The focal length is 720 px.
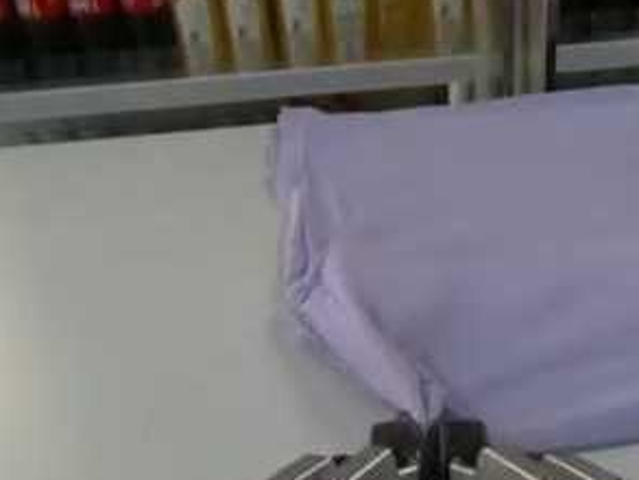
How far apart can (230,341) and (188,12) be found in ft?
2.691

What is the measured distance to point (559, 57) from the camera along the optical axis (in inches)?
41.15

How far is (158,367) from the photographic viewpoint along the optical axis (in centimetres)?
28.4

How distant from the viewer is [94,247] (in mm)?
386

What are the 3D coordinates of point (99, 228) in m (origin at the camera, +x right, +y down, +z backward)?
(-0.120, -0.006, -0.408)

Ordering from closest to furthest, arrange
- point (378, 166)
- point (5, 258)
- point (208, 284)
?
point (208, 284) < point (5, 258) < point (378, 166)

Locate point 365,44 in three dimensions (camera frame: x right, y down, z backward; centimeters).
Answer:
(6.9, -28.3, -105.3)

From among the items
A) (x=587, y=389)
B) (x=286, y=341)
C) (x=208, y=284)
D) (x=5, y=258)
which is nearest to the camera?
(x=587, y=389)

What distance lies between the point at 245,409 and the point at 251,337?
46mm

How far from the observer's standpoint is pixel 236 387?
0.268 meters

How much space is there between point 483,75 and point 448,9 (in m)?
0.105

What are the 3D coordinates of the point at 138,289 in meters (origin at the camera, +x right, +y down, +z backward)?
(-0.083, 0.023, -0.342)

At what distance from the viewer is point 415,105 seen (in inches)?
50.59

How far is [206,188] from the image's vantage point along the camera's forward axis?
17.64 inches

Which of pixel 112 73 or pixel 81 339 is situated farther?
pixel 112 73

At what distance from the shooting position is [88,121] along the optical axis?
1.266 m

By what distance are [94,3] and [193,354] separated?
847mm

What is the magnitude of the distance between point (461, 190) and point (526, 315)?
0.134 meters

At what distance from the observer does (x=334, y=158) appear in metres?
0.469

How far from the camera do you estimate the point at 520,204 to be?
15.17 inches

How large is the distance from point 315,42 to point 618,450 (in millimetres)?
901

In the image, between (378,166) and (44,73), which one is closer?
(378,166)

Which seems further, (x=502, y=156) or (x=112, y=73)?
(x=112, y=73)
